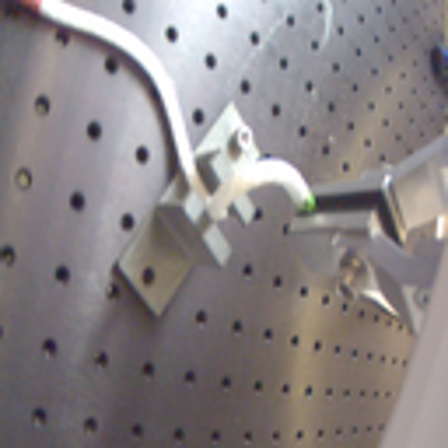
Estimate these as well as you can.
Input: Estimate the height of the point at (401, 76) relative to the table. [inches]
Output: It's 0.0 in up.
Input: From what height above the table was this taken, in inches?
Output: The camera is at 6.3 in.
